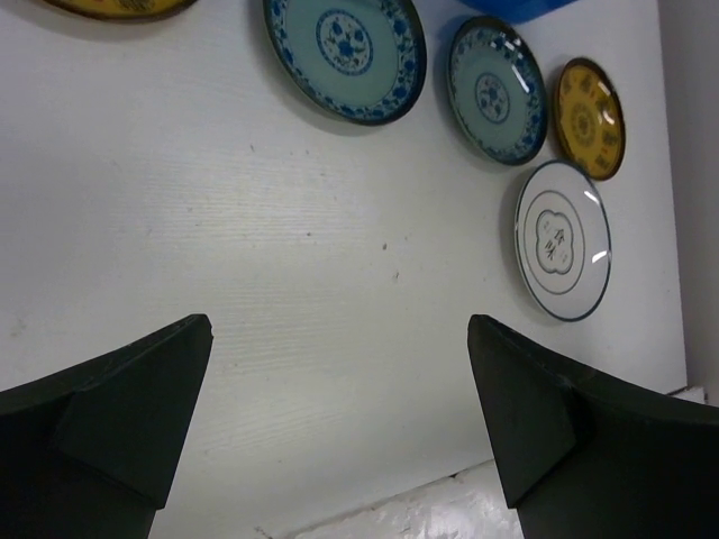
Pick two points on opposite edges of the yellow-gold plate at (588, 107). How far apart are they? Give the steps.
True span ~ 14.8 cm
Edge pixels: (582, 57), (595, 179)
Apparent span = sqrt((595 - 582)**2 + (179 - 57)**2) = 123 px
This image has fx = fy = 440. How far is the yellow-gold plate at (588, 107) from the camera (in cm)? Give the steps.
Distance from the camera = focal length * true span / apparent span = 440 * 14.8 / 123 = 52.9 cm
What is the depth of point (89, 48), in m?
0.26
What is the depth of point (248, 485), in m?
0.29
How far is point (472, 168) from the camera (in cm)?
43.2
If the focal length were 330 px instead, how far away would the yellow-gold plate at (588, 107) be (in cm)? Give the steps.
Distance from the camera = focal length * true span / apparent span = 330 * 14.8 / 123 = 39.7 cm
